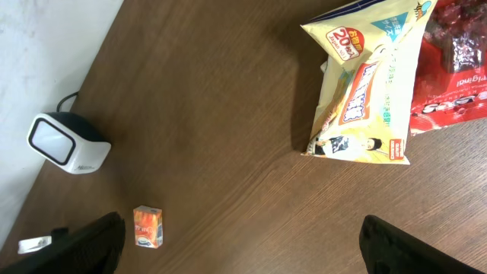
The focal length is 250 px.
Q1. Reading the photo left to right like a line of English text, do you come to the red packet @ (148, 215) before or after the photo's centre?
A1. before

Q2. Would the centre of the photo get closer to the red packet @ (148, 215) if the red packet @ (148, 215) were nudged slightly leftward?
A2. no

